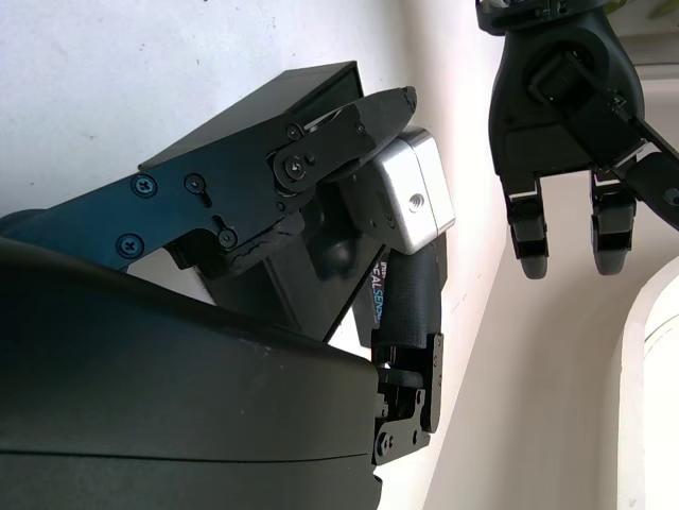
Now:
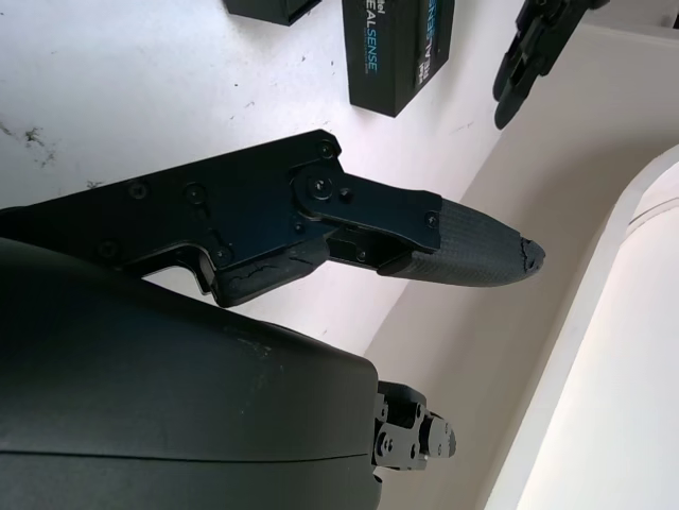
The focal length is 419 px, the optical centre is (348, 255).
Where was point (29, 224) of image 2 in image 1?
on the gripper
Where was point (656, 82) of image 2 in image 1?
hidden
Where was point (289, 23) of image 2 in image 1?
hidden
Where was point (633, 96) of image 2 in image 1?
hidden
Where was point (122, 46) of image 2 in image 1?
hidden
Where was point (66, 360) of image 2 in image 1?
on the gripper
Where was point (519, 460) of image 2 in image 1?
out of view
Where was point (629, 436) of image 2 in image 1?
out of view
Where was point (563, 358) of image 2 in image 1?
out of view
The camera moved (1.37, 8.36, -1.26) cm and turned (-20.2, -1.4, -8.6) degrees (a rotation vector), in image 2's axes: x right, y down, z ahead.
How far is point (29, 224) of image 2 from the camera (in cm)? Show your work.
Same point in image 1: it moves with the camera, so can't triangulate
Estimated depth ≈ 6.7 cm
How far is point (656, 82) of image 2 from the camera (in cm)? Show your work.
Same point in image 1: hidden, so can't triangulate
Estimated depth ≈ 80.1 cm
